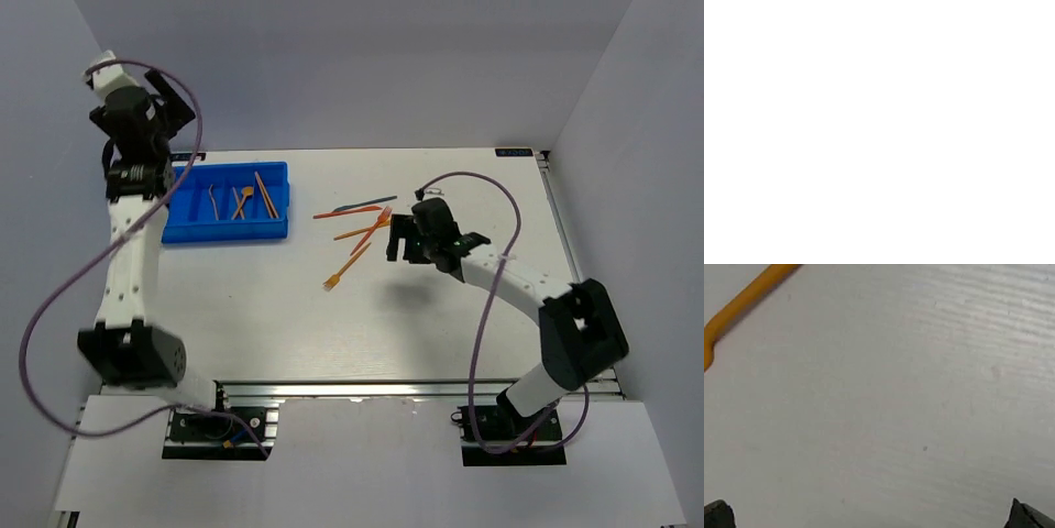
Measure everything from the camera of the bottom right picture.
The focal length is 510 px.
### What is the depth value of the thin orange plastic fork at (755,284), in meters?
0.277 meters

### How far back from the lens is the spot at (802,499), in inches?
10.6 inches

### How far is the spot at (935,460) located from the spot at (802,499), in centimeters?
7.6 centimeters

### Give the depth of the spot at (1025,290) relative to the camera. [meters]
0.234 meters

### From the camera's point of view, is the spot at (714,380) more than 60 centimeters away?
no

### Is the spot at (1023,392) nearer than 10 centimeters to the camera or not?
no

